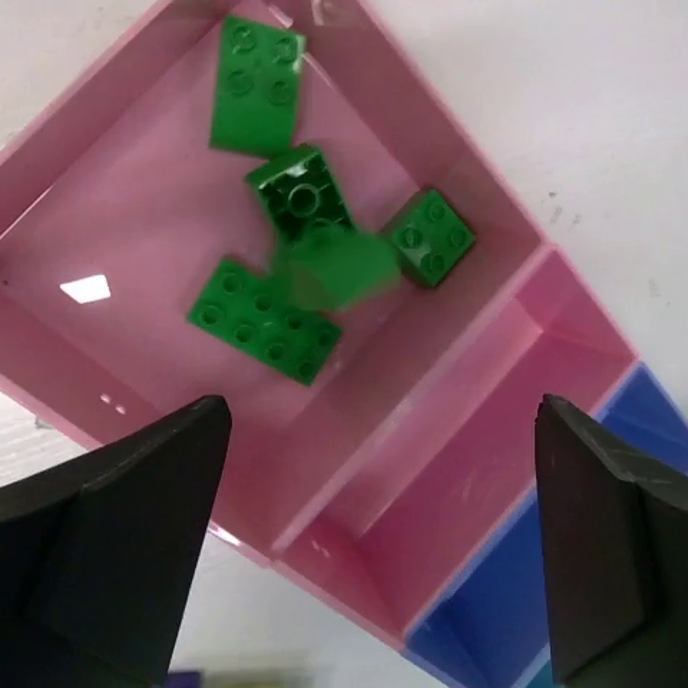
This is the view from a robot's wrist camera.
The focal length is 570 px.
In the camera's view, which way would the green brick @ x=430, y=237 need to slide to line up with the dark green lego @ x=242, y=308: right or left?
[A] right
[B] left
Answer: [B]
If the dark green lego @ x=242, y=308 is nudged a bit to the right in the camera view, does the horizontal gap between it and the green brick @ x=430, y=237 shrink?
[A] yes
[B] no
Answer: [A]
